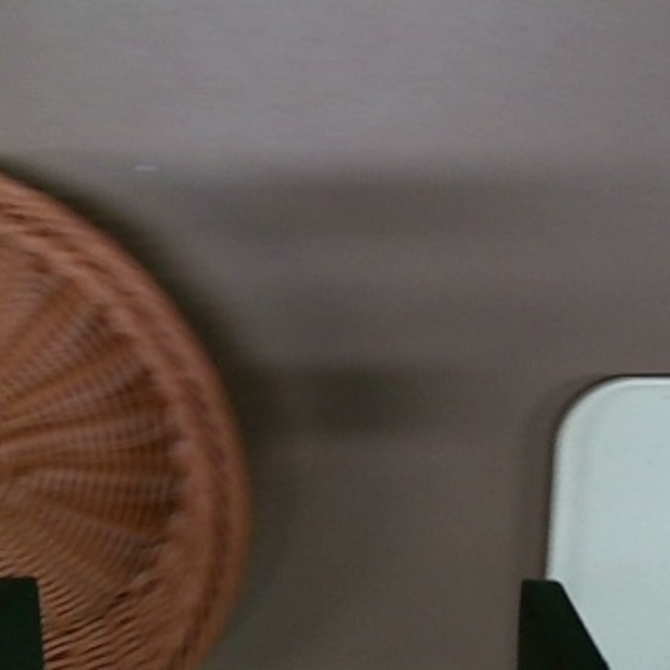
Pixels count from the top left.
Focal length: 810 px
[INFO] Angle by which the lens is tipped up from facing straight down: 17°
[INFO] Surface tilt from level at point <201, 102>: 0°
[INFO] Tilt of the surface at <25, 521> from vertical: 88°
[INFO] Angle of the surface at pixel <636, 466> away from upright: 90°
